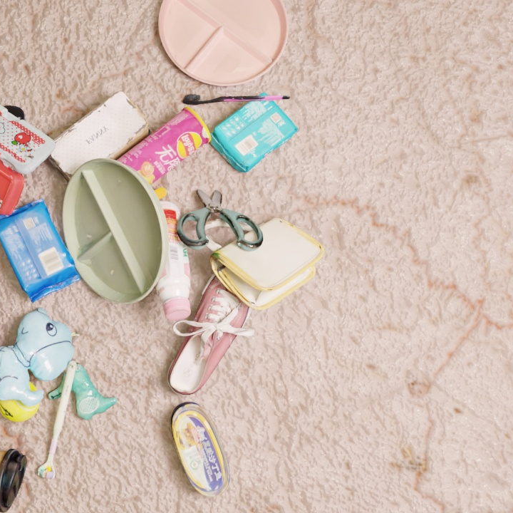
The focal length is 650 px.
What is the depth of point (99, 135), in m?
1.067
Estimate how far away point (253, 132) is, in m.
1.091
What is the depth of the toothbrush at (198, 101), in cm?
110.7
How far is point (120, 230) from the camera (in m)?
1.002
